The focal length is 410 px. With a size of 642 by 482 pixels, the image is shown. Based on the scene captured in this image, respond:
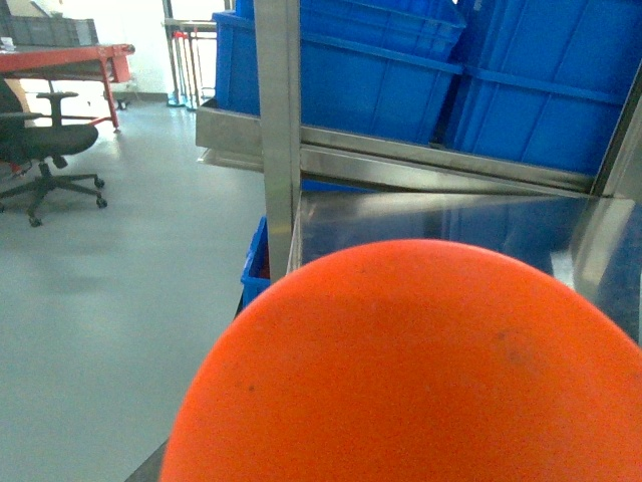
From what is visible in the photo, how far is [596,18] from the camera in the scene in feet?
2.211

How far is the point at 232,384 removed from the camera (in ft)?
0.230

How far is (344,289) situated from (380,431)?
2.5 cm

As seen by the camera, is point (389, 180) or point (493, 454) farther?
point (389, 180)

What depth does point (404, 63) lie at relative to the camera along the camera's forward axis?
0.765 m

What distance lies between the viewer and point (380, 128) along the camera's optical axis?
830 mm

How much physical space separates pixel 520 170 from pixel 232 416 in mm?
831

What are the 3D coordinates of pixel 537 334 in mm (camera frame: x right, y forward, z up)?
(37, 71, -15)

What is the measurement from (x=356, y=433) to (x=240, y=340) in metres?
0.026

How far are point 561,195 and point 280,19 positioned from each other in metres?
0.593

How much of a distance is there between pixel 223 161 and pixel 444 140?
0.471 m

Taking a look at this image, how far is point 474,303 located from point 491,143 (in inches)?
31.61

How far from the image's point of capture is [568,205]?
0.722 meters

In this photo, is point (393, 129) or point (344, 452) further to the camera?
point (393, 129)

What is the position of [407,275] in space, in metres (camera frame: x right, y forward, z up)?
(0.015, 0.078, -0.005)

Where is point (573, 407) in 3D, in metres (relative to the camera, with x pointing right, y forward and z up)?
(0.040, 0.065, -0.026)

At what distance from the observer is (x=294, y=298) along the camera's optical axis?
7.6 centimetres

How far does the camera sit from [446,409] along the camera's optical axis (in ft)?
0.213

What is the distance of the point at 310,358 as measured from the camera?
0.070 metres

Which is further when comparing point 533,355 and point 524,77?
point 524,77

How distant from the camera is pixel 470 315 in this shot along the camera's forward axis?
72 millimetres
